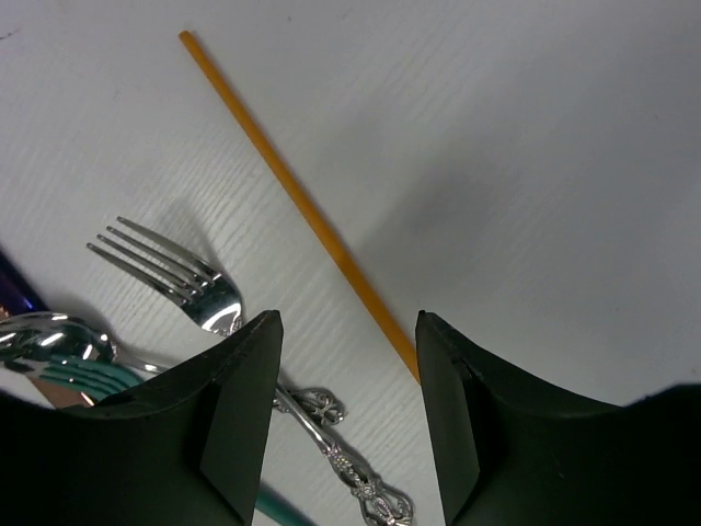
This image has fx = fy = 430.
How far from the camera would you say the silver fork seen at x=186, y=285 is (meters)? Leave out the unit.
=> 0.186
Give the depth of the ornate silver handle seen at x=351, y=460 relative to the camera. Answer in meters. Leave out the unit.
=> 0.206
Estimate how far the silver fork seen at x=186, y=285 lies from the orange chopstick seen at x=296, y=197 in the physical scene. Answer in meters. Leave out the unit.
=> 0.061
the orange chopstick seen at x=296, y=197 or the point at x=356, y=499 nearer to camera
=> orange chopstick seen at x=296, y=197
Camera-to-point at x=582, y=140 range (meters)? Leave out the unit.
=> 0.162
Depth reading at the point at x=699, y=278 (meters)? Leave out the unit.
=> 0.172
